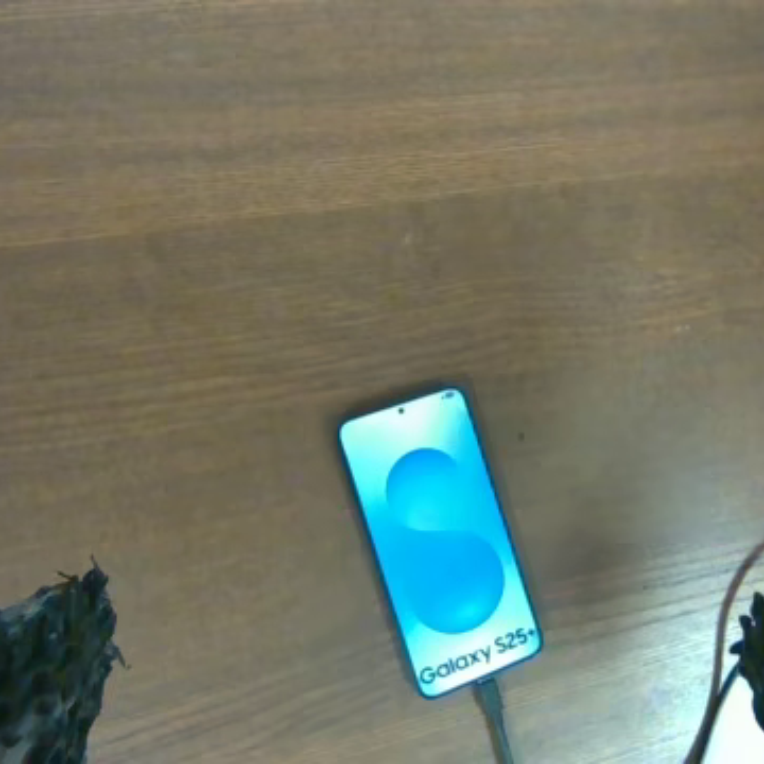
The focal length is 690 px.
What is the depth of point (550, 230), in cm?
42.0
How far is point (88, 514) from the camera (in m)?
0.343
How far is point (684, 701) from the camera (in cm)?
41.3
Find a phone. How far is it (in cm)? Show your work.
Pixel: (470, 629)
Edges: (397, 405), (483, 676)
Size in pixels = √((483 − 397)² + (676 − 405)²) = 284 px
True size ≈ 15.6 cm
Depth = focal length × true size ÷ size in pixels = 690 × 15.6 ÷ 284 = 37.9 cm
